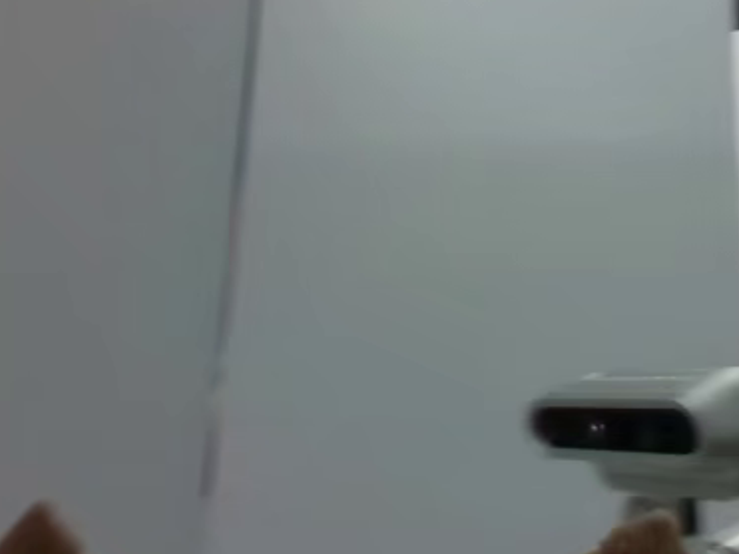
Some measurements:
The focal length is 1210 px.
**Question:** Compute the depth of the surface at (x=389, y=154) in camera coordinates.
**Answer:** around 102.6 centimeters

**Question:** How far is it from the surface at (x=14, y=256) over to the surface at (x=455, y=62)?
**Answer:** around 43.3 centimeters

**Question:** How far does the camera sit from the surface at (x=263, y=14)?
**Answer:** around 111.0 centimeters

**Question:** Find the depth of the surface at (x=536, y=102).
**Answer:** around 100.1 centimeters

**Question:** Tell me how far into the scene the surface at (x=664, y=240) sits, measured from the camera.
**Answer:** around 93.3 centimeters

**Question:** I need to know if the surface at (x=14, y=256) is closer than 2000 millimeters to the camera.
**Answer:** yes

